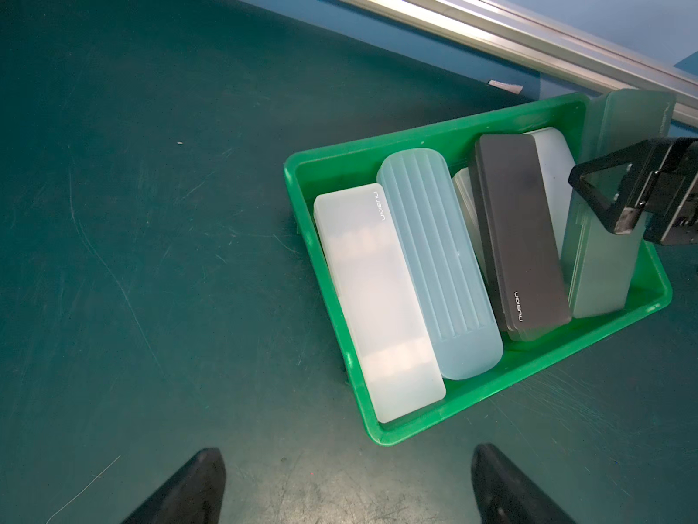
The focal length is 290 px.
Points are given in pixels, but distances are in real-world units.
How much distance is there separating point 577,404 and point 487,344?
0.167m

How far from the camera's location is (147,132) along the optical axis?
0.297m

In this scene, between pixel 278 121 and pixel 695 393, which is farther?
pixel 695 393

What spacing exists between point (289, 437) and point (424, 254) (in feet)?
0.673

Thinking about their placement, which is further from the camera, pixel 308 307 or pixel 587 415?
pixel 587 415

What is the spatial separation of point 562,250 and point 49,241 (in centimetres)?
49.9

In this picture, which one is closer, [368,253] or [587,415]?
[368,253]

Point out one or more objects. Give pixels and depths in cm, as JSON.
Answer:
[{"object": "ribbed blue case", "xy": [434, 271], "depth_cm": 28.0}, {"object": "grey-green case", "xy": [602, 271], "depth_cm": 29.8}, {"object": "black case", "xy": [521, 235], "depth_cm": 30.4}, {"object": "pale case", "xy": [556, 177], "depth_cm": 33.7}, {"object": "white case", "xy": [371, 294], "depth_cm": 25.6}]

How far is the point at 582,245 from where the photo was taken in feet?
0.952

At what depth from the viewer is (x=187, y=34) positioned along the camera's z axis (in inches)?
12.78

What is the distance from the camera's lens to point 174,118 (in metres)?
0.305

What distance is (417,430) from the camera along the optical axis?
0.237 m

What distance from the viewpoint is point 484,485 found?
80 millimetres

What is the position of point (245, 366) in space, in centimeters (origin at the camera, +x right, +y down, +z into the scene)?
(-9.7, 9.2, 27.5)

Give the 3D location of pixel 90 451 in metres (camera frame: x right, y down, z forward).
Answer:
(-0.215, 0.148, 0.241)

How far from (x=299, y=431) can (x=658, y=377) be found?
0.448 metres

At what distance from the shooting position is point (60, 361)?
248 millimetres

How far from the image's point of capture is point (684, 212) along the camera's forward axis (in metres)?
0.199
